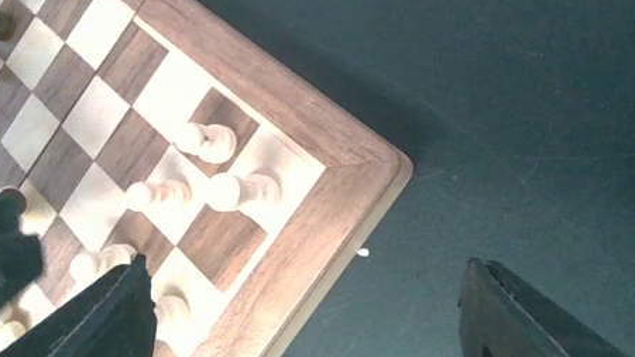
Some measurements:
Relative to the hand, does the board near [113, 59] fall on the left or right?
left
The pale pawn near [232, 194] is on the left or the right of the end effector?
left
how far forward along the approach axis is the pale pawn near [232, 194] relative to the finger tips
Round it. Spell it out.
eight centimetres
